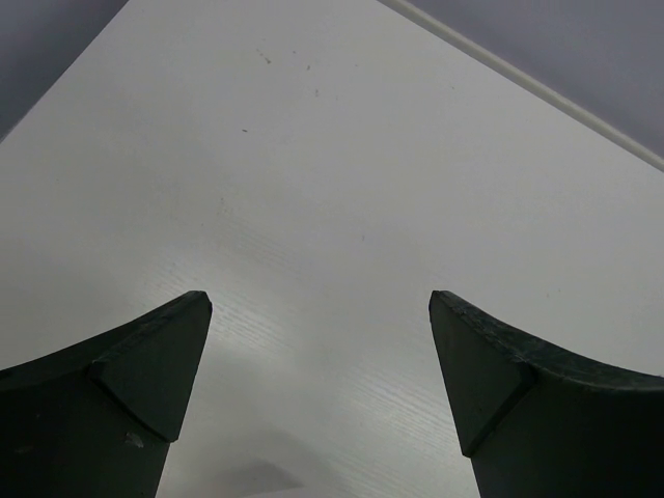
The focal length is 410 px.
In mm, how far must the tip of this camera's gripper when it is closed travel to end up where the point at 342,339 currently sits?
177

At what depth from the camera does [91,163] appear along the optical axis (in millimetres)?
311

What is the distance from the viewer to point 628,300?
38.9 centimetres

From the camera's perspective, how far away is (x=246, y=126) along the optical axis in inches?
13.66

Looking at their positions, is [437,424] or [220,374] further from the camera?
[437,424]

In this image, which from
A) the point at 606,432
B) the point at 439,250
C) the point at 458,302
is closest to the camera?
the point at 606,432

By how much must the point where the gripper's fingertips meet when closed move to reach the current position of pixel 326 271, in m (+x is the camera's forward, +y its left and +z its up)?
(0.180, 0.001, 0.003)

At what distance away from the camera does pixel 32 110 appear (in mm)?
312

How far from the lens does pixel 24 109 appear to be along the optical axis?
1.052 ft

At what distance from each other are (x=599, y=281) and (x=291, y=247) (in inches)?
11.71

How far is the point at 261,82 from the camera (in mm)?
361

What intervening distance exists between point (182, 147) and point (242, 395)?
20.1cm

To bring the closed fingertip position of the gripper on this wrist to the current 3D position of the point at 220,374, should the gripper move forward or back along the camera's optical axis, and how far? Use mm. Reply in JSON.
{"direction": "forward", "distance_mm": 143}

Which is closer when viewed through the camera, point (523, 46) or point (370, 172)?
point (370, 172)

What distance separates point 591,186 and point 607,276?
0.311 ft

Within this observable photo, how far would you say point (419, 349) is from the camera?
1.085ft

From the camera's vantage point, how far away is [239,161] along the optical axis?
0.34 m

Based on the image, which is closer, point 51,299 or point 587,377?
point 587,377

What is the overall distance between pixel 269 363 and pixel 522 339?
23.5 centimetres

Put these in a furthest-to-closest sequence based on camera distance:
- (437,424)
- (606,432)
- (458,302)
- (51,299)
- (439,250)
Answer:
(439,250) > (437,424) > (51,299) > (458,302) > (606,432)

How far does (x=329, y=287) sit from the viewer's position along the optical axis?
12.87 inches

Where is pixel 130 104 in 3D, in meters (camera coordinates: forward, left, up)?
(0.330, 0.168, 0.123)

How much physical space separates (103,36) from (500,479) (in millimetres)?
415

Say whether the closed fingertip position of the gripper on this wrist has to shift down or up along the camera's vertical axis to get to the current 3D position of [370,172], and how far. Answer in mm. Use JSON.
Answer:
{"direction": "up", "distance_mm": 89}

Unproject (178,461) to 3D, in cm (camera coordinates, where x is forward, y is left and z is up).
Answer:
(27.3, 10.6, -14.0)

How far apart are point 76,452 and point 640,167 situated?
0.54 meters

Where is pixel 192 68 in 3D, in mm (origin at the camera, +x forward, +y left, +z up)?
(350, 124, 162)
